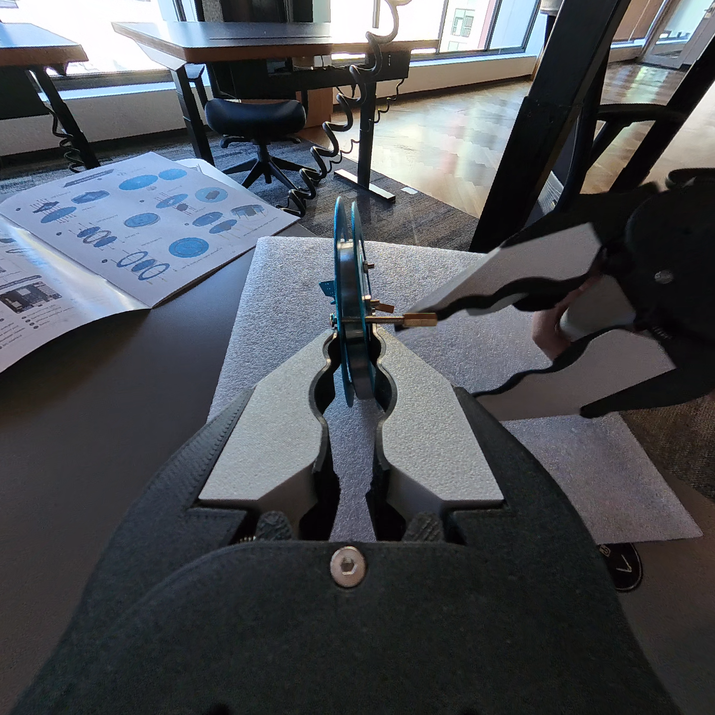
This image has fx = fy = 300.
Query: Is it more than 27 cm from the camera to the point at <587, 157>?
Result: yes
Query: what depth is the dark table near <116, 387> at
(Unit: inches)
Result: about 8.3 in
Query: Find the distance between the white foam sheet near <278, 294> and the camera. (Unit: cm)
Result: about 28.0 cm
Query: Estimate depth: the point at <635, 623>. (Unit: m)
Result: about 0.140 m
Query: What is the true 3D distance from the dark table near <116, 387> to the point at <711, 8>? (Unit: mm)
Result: about 8836 mm
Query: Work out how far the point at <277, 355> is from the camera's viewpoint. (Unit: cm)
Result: about 23.3 cm
